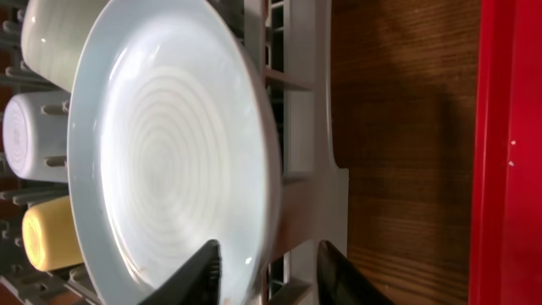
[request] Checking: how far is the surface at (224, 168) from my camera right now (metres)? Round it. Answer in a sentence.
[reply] From the viewpoint of this photo, the surface at (224, 168) is 0.12 metres away.
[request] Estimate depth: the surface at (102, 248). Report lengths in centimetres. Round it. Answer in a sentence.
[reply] From the lens, the surface at (102, 248) is about 18 centimetres away.
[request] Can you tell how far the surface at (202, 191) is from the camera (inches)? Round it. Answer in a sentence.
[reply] The distance from the camera to the surface at (202, 191) is 5 inches.
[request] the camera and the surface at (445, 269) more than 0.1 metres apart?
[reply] Yes
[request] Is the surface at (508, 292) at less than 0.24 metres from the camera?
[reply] Yes
